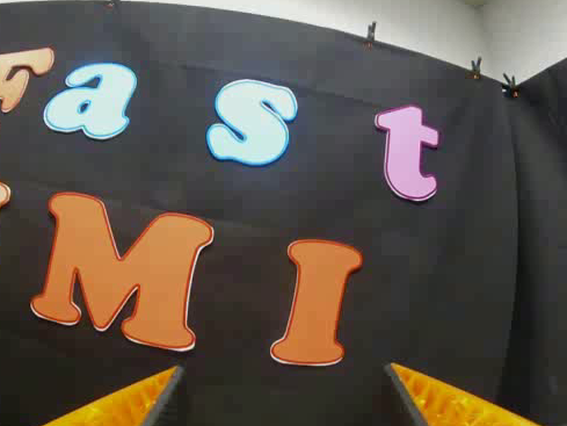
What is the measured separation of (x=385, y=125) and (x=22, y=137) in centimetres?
89.4

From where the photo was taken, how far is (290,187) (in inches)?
31.71

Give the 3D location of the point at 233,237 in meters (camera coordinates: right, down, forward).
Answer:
(-0.099, 0.055, 0.746)

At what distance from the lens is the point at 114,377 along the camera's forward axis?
2.043 feet

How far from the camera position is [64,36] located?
840 millimetres

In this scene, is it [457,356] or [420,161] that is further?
[420,161]

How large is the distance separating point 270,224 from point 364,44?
0.689 meters

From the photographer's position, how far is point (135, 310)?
2.193 ft

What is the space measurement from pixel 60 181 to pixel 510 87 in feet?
4.682

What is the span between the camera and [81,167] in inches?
28.94

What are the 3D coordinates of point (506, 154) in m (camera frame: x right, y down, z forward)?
(0.662, -0.199, 0.983)

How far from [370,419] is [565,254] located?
684mm

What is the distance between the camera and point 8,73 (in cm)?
77.4

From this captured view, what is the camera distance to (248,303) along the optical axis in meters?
0.712

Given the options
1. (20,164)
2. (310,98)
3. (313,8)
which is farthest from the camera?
(313,8)

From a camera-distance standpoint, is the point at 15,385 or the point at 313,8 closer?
the point at 15,385

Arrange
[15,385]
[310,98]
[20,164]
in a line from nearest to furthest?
[15,385]
[20,164]
[310,98]

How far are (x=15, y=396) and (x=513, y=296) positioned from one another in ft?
4.025

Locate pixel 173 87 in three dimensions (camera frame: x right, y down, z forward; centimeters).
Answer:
(-26.3, -34.3, 83.7)

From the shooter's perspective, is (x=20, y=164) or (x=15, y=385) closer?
(x=15, y=385)

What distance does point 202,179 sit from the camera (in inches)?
30.47

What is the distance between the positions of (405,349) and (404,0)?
1.898 metres

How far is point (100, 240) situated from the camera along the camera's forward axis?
0.691 metres
